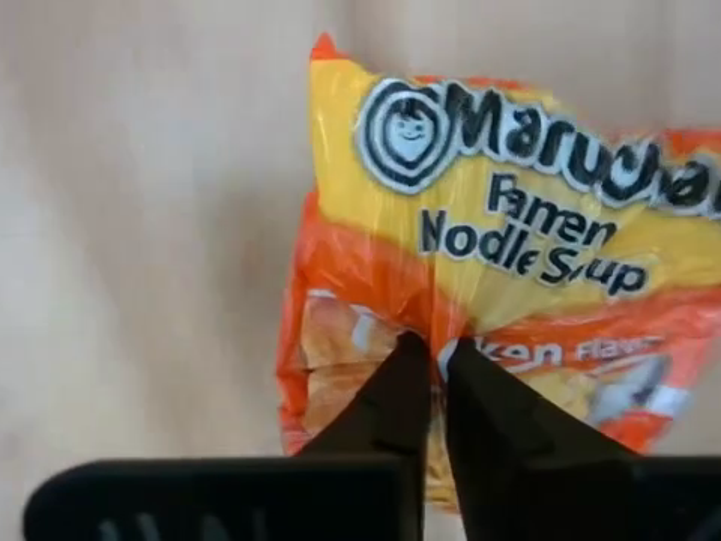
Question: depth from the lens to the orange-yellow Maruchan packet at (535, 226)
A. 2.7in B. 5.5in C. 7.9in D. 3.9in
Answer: D

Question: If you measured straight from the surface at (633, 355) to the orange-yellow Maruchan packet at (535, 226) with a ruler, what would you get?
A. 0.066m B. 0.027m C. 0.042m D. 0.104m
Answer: C

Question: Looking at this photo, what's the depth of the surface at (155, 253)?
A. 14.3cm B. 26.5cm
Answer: A

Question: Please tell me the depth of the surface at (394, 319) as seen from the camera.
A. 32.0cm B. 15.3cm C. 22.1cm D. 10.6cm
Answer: D

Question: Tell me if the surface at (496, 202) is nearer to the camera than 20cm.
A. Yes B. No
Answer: A

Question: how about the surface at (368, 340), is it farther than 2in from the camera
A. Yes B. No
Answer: A

